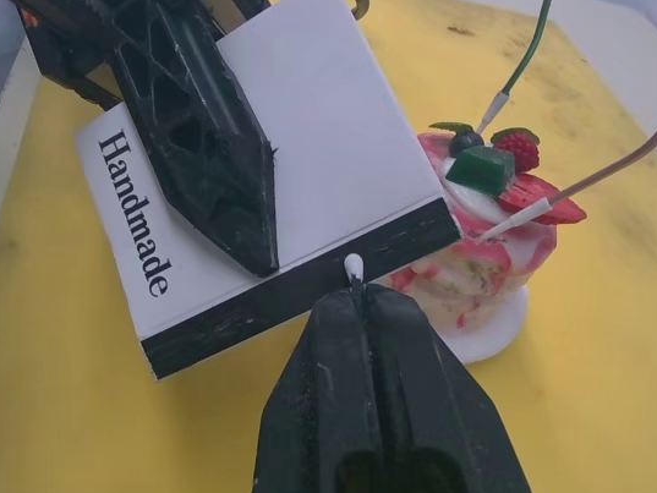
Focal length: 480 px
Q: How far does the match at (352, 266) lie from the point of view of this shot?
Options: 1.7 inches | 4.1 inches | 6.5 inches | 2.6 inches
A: 4.1 inches
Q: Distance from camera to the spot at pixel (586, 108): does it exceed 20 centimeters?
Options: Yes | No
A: Yes
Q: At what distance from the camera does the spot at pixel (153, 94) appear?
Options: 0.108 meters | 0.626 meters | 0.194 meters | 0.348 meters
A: 0.108 meters
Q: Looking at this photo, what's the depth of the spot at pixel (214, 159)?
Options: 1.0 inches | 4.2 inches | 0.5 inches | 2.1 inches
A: 4.2 inches
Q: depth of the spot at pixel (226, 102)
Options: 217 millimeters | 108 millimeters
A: 108 millimeters
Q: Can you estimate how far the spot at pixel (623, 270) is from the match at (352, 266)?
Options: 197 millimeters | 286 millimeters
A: 286 millimeters
